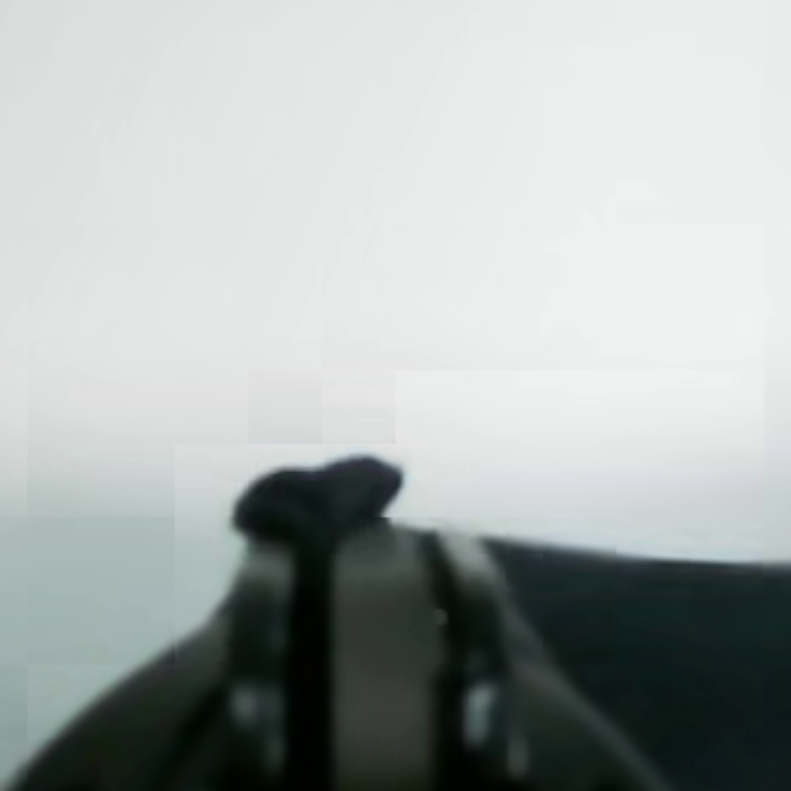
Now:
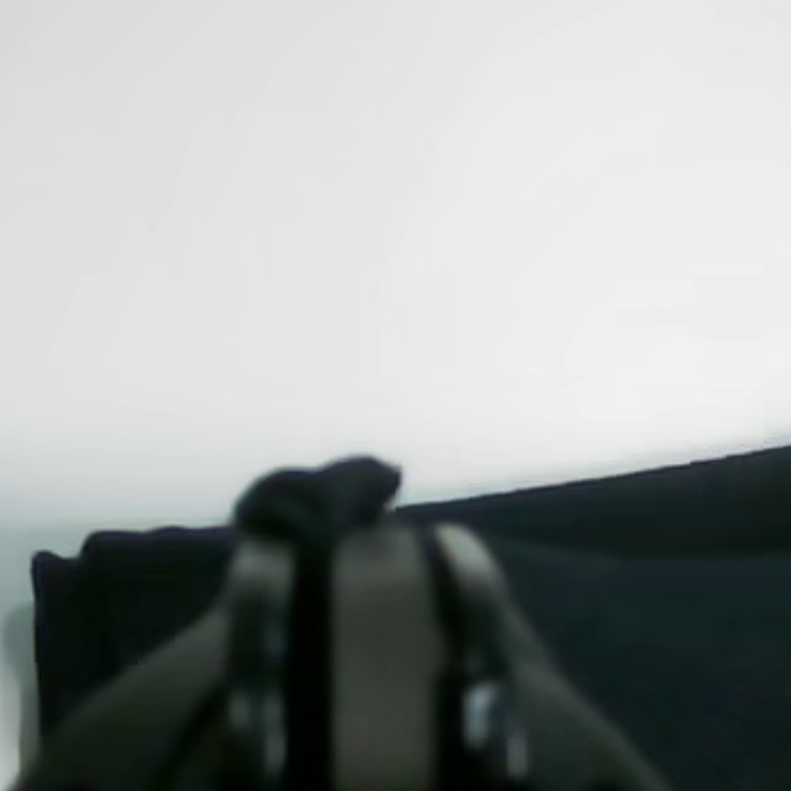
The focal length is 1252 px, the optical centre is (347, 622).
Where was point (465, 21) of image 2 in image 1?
[458, 342]
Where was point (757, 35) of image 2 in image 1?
[737, 385]
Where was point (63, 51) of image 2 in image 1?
[54, 329]
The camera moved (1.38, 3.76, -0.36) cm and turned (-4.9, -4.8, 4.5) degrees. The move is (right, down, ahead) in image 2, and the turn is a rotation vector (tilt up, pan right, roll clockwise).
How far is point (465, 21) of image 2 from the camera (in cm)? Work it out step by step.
Same point in image 1: (458, 342)
Lens distortion: small
Without the rotation = (458, 342) rotated by (4.9, 4.8, -4.5) degrees = (541, 211)
Parallax in y = 211 − 21 = 190 px
Pixels from centre = 211 − 622 = -411 px
Depth = (focal length × move down − pixels from centre × move ahead) ÷ parallax = (1252 × 3.76 − (-411) × (-0.36)) ÷ 190 = (4707.52 − 147.96) ÷ 190 = 4559.56 ÷ 190 = 24.0 cm
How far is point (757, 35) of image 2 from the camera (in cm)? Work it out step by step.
Same point in image 1: (737, 385)
Lens distortion: small
Without the rotation = (737, 385) rotated by (4.9, 4.8, -4.5) degrees = (840, 227)
Parallax in y = 227 − 35 = 192 px
Pixels from centre = 227 − 622 = -395 px
Depth = (focal length × move down − pixels from centre × move ahead) ÷ parallax = (1252 × 3.76 − (-395) × (-0.36)) ÷ 192 = (4707.52 − 142.2) ÷ 192 = 4565.32 ÷ 192 = 23.8 cm
